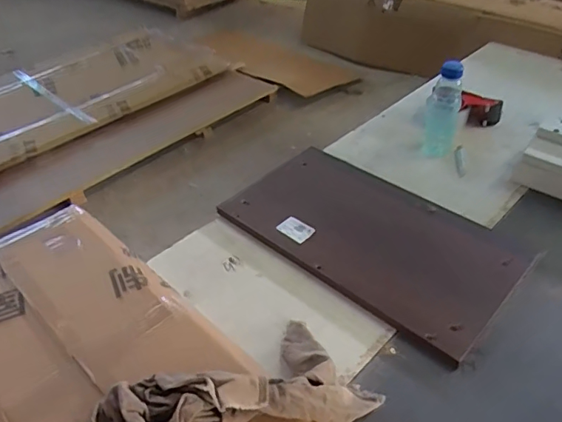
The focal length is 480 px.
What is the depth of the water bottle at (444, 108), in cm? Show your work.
Edges: (451, 60), (433, 157)
Real size ≈ 21.1 cm
Size in pixels = √((451 - 433)² + (157 - 60)²) = 99 px
Distance from the camera = focal length · real size / size in pixels = 480 · 21.1 / 99 = 102.3 cm
